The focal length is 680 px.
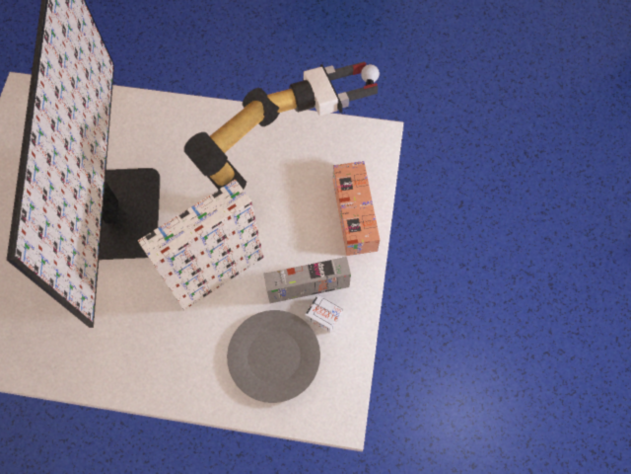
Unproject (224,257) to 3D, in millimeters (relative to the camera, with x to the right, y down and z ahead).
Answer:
(-181, 40, 1349)

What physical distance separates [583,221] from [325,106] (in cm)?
143.8

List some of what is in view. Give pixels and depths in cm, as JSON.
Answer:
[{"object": "monitor", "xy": [74, 167], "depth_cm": 121.9}, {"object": "box", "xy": [206, 244], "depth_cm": 124.9}]

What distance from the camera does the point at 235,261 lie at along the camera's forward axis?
55.19 inches

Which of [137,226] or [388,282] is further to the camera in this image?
[388,282]

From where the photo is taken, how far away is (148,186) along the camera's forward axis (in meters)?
1.547

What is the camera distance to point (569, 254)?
7.957 feet

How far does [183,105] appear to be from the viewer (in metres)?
1.640

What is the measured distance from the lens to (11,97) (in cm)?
165.1

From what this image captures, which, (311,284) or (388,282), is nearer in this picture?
(311,284)

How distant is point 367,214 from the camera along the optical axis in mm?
1451

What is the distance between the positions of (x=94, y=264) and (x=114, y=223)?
0.222 meters

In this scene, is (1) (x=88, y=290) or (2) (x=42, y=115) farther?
(1) (x=88, y=290)

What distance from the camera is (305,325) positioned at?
1.418 meters

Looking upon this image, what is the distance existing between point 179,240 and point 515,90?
1899mm

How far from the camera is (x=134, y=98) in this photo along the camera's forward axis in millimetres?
1648

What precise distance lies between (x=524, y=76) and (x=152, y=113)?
166.1 cm

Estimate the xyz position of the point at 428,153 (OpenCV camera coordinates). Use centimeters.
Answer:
(42.6, -31.5, 258.2)
